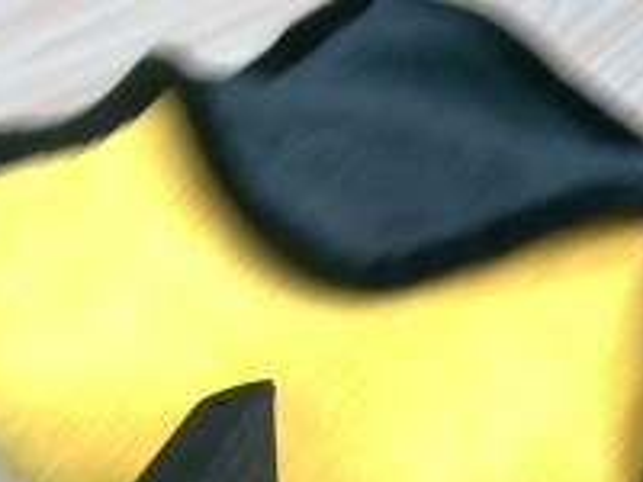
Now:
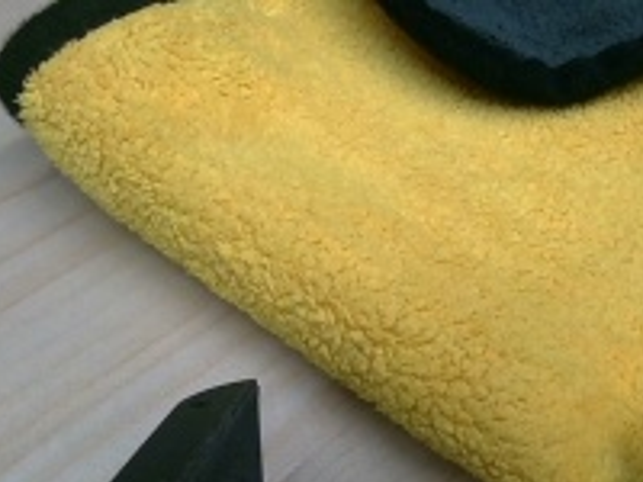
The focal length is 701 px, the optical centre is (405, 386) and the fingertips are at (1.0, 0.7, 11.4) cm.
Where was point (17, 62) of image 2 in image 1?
out of view
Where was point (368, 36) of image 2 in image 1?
[198, 211]
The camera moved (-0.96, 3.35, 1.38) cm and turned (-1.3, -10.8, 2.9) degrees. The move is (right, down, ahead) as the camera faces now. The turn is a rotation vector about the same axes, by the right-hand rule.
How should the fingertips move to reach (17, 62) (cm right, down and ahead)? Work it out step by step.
In image 1: out of view, so can't triangulate
Depth by eye ≈ 12.7 cm
Right of the camera = (x - centre x) * depth / focal length = (17 - 405) * 12.7 / 701 = -7.0 cm
Down from the camera = (y - centre y) * depth / focal length = (62 - 386) * 12.7 / 701 = -5.9 cm
From the fingertips = (right, down, depth) - fingertips = (-7.0, -5.9, 12.7) - (1.0, 0.7, 11.4) = (-8.0, -6.6, 1.3) cm
If I closed now, would that point be between the fingertips? no
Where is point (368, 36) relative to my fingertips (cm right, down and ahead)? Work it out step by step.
In image 1: (198, 211)
Lens distortion: small
Without the rotation = (198, 211) rotated by (1.3, 10.8, -2.9) degrees = (326, 208)
Disparity in y = 208 - 36 = 172 px
Pixels from centre = 208 - 386 = -178 px
Depth = (focal length * move down - pixels from centre * move ahead) / disparity = (701 * 3.35 - (-178) * 1.38) / 172 = (2348.35 - (-245.64)) / 172 = 2593.99 / 172 = 15.1 cm
Right of the camera = (x - centre x) * depth / focal length = (368 - 405) * 15.1 / 701 = -0.8 cm
Down from the camera = (y - centre y) * depth / focal length = (36 - 386) * 15.1 / 701 = -7.5 cm
From the fingertips = (right, down, depth) - fingertips = (-0.8, -7.5, 15.1) - (1.0, 0.7, 11.4) = (-1.8, -8.2, 3.7) cm
If I closed now, would that point be between the fingertips? no
